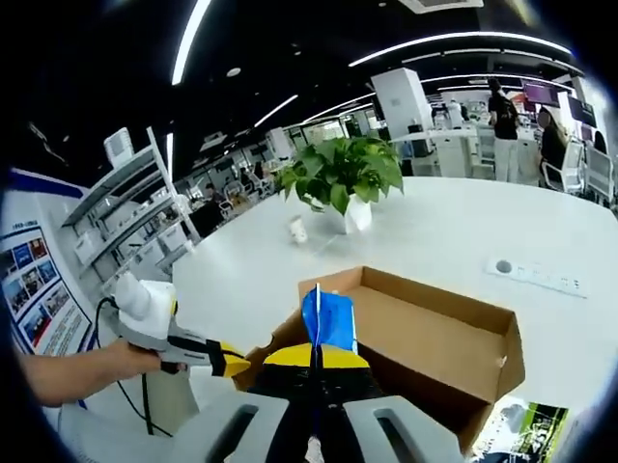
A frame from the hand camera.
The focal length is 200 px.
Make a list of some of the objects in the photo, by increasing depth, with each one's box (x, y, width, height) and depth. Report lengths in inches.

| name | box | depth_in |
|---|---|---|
| green potted plant | [277, 137, 127, 95] | 20.2 |
| white cup | [289, 215, 19, 29] | 26.9 |
| white office chair | [224, 180, 20, 22] | 218.3 |

